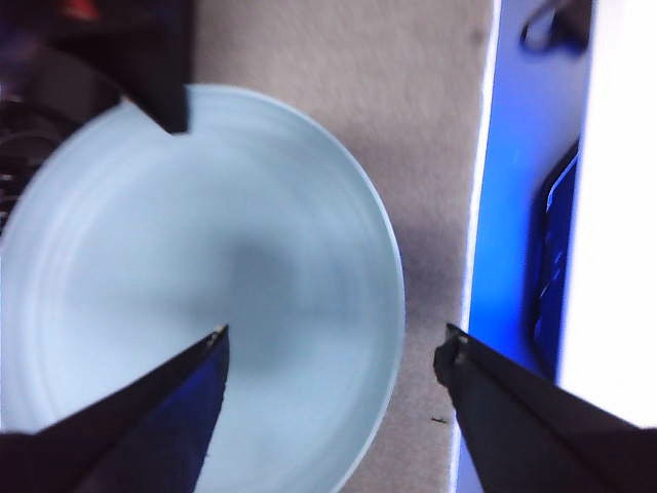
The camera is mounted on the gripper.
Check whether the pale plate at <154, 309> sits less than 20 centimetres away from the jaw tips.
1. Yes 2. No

1

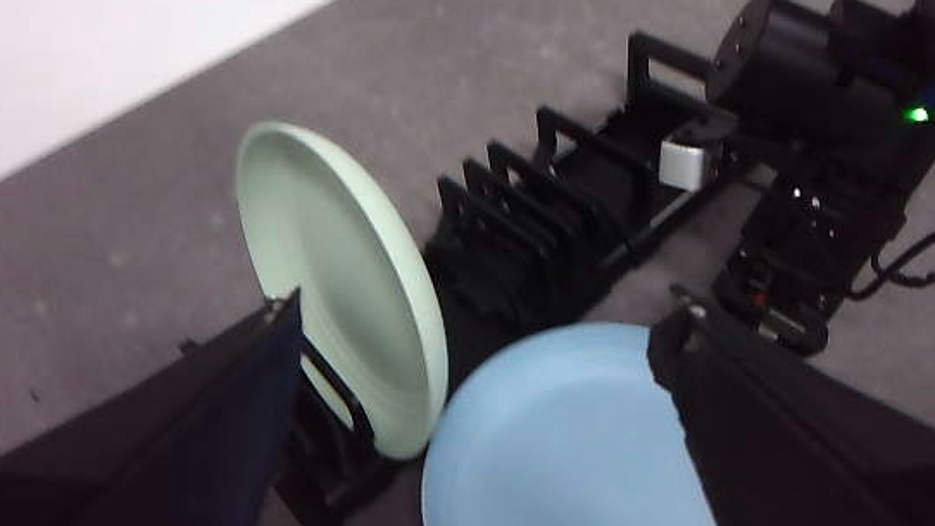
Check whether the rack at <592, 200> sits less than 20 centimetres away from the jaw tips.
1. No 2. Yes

1

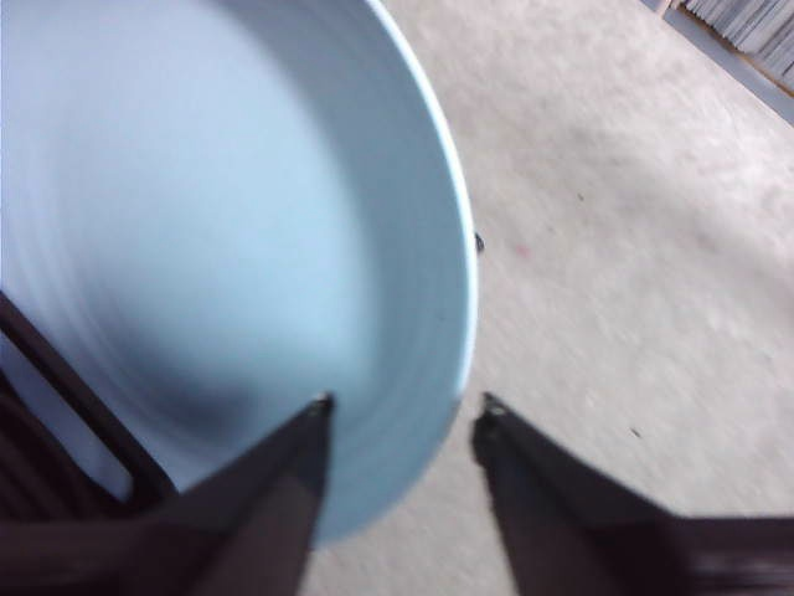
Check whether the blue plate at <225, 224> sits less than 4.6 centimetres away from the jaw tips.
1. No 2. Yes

1

